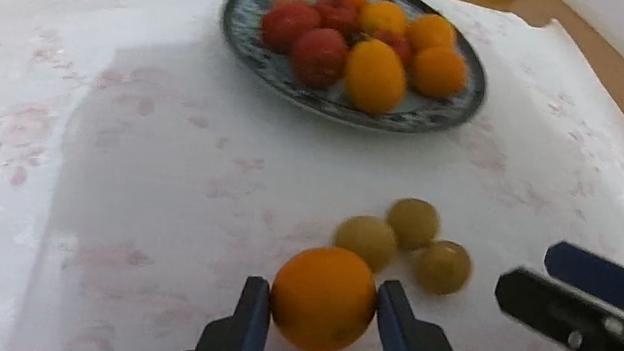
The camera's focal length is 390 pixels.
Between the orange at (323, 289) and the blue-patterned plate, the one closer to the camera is the orange.
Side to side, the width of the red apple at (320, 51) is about 1.2 in.
